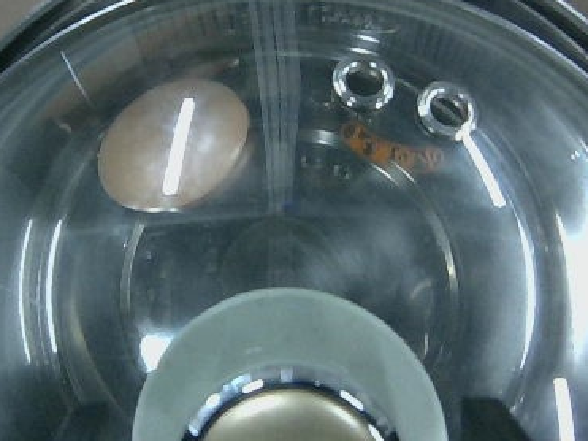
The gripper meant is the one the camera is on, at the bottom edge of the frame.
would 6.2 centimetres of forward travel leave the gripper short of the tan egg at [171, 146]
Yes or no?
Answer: yes
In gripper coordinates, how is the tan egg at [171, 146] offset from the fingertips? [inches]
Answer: left by 1.3 inches; up by 2.0 inches; forward by 4.4 inches
